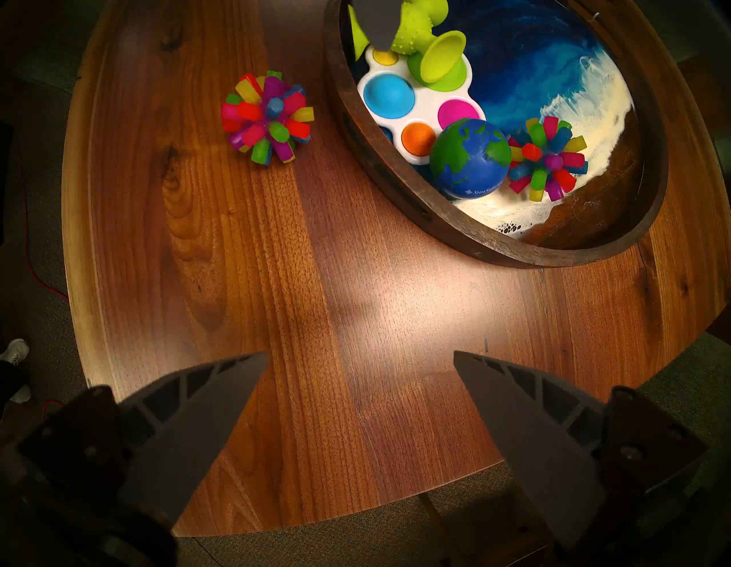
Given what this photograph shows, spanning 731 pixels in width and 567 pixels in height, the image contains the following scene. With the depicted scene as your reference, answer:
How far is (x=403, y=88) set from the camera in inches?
9.29

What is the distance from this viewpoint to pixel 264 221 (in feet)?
0.82

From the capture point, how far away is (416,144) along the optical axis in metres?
0.24

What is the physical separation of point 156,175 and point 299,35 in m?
0.21

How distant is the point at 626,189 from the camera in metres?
0.27

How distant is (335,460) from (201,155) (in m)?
0.32

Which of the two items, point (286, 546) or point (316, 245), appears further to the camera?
point (286, 546)

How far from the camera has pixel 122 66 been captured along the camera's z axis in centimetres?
23.5

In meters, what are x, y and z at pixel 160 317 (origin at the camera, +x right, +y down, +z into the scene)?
(-0.186, 0.034, 0.240)

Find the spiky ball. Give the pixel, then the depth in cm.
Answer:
(265, 118), 19.8 cm

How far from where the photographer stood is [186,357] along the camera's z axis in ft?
0.79

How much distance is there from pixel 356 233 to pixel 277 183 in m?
0.09

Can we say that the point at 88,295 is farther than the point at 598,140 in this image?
No

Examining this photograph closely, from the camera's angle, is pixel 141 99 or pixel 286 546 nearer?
pixel 141 99

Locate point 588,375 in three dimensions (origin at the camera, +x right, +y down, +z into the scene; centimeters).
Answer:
(26.0, 10.7, 27.9)

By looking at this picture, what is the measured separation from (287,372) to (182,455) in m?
0.19

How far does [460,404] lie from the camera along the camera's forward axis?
264 mm

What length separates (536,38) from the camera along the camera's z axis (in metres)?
0.27
